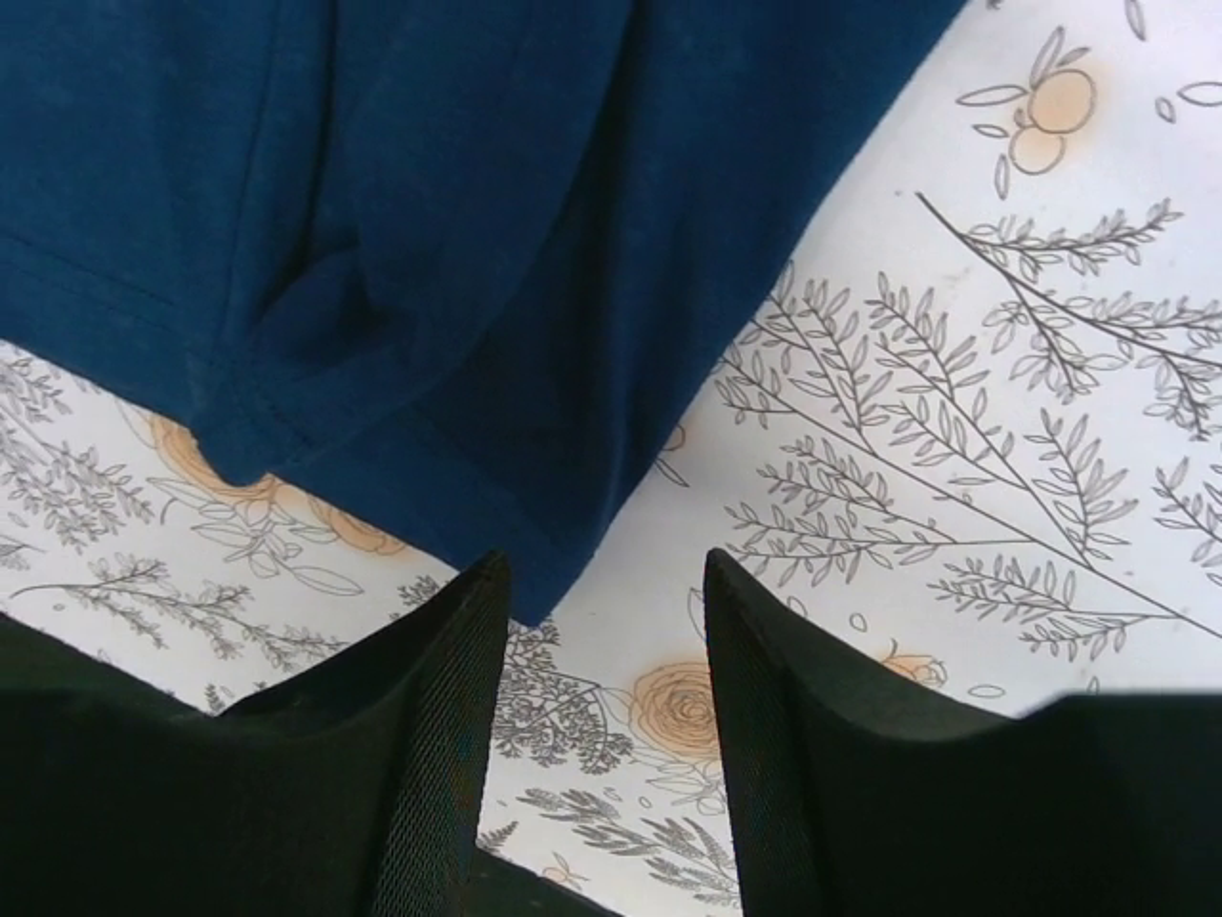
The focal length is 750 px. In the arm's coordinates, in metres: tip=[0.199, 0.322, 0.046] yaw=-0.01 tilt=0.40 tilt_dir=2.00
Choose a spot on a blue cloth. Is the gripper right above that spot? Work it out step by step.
Blue cloth: pixel (430, 256)
Going straight down, the gripper lands at: (625, 501)
Offset right in the picture ≈ -0.031 m
Offset up in the picture ≈ 0.059 m
Picture right, in the arm's axes = (cos(yaw), sin(yaw)) = (cos(-0.01), sin(-0.01)) = (1.000, -0.010)
Picture up, in the arm's axes = (-sin(yaw), cos(yaw)) = (0.010, 1.000)
Move = offset right × picture right + offset up × picture up = -0.031 × (1.000, -0.010) + 0.059 × (0.010, 1.000) = (-0.030, 0.059) m
Target = tip + move = (0.199, 0.322) + (-0.030, 0.059) = (0.169, 0.381) m
Distance to move = √((-0.030)² + 0.059²) = 0.066 m
Lined up (within 0.02 m)? 0.066 ≥ 0.02, so no
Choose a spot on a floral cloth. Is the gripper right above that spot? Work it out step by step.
Floral cloth: pixel (951, 440)
Going straight down, the gripper lands at: (625, 501)
Offset right in the picture ≈ 0.068 m
Offset up in the picture ≈ 0.018 m
Picture right, in the arm's axes = (cos(yaw), sin(yaw)) = (cos(-0.01), sin(-0.01)) = (1.000, -0.010)
Picture up, in the arm's axes = (-sin(yaw), cos(yaw)) = (0.010, 1.000)
Move = offset right × picture right + offset up × picture up = 0.068 × (1.000, -0.010) + 0.018 × (0.010, 1.000) = (0.068, 0.017) m
Target = tip + move = (0.199, 0.322) + (0.068, 0.017) = (0.267, 0.339) m
Distance to move = √(0.068² + 0.017²) = 0.070 m
Lined up (within 0.02 m)? 0.070 ≥ 0.02, so no
